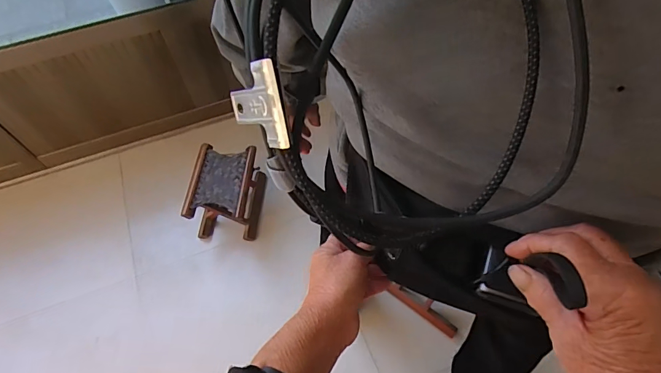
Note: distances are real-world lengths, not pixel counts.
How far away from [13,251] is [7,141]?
408mm

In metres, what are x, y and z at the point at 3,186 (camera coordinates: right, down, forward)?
(-1.274, 0.001, 1.576)

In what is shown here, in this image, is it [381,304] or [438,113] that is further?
[381,304]

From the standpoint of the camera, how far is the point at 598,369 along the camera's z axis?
0.768 ft

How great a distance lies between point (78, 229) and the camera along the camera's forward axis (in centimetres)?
150.6

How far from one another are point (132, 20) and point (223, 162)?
22.19 inches

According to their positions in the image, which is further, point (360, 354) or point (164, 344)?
point (164, 344)

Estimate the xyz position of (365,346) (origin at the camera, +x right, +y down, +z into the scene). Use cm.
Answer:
(10.4, 47.1, 119.1)

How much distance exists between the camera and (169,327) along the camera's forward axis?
133.8 centimetres

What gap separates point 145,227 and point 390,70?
4.658ft

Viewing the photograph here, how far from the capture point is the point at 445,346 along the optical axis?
1146mm

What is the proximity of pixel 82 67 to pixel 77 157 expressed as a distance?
0.475 meters

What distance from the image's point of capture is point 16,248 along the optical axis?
1.469 metres

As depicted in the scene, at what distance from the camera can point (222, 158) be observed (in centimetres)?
135.7

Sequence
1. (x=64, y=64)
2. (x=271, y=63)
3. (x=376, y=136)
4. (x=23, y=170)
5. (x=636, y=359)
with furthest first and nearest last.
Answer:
1. (x=23, y=170)
2. (x=64, y=64)
3. (x=376, y=136)
4. (x=636, y=359)
5. (x=271, y=63)

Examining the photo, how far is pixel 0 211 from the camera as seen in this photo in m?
1.516

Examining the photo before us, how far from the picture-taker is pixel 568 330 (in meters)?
0.250

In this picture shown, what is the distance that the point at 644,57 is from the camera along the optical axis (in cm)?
18.2

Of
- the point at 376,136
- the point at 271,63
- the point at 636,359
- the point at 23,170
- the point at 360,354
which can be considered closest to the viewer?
the point at 271,63

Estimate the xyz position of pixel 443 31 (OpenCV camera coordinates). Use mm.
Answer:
(62, -85, 222)

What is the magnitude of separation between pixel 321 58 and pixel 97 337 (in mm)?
1459

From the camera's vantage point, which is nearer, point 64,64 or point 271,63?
point 271,63

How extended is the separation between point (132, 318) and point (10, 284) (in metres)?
0.466
